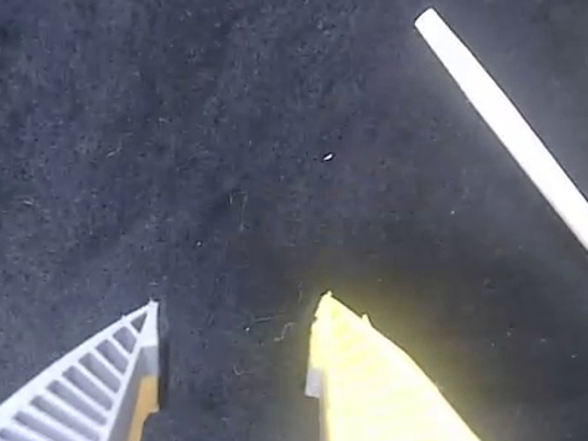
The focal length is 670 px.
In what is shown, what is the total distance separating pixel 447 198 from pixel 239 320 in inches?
2.21

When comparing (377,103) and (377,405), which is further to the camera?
(377,103)

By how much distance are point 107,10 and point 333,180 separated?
0.212 feet

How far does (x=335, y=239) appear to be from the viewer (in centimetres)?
15.7

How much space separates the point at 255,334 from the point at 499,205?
2.52 inches

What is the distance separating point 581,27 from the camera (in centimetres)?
15.8

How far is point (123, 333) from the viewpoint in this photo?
11.8 centimetres

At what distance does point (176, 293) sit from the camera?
0.155 meters

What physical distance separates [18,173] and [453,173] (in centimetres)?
10.1

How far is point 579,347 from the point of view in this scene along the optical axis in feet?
0.539

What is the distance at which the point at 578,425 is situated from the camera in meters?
0.166

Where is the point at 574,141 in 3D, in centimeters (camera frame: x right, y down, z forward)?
(6.4, -1.8, 16.0)

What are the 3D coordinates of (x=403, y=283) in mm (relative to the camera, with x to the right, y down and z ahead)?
(26, 15, 160)

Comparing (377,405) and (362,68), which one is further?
(362,68)

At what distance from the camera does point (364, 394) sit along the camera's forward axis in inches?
4.11

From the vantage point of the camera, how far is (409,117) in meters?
0.156

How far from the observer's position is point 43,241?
5.97 inches

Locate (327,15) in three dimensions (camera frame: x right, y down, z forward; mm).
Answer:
(8, -46, 153)

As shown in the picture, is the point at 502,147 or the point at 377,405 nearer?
the point at 377,405

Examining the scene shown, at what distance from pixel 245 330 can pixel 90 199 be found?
48 millimetres

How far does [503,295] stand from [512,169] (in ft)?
0.096
